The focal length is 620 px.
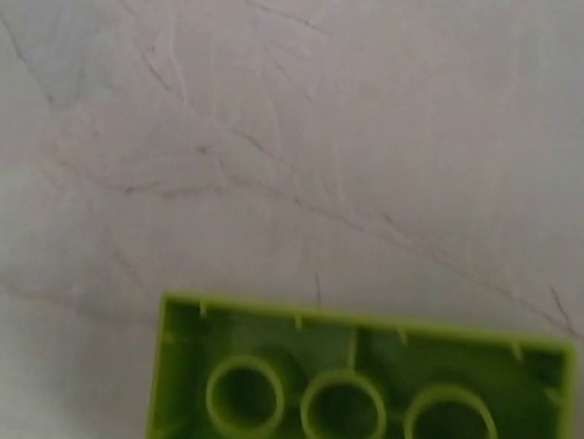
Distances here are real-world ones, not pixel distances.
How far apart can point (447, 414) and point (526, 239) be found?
0.034 meters

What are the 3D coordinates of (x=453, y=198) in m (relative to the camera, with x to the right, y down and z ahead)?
(0.030, -0.004, 0.115)

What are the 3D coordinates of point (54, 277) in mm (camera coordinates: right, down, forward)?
(-52, 13, 133)

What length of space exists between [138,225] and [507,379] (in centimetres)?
7.7

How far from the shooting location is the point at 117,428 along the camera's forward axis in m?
0.127

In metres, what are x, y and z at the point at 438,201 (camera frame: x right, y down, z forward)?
(0.027, -0.003, 0.116)

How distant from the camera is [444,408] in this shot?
101mm

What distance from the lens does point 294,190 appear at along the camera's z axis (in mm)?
122

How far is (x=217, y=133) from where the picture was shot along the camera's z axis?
12.7 cm

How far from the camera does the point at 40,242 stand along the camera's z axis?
135 millimetres

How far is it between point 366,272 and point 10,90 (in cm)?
9.1

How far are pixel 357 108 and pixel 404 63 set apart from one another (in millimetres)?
12

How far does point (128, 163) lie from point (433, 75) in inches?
2.55

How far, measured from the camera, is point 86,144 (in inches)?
5.27

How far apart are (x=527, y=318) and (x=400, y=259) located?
24 millimetres

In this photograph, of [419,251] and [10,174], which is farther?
[10,174]

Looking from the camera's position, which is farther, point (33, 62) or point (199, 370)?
point (33, 62)

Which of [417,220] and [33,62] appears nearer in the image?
[417,220]

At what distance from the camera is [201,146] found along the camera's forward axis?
128 millimetres

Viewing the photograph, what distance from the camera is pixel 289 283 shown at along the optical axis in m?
0.121

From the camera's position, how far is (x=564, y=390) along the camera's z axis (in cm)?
8.7
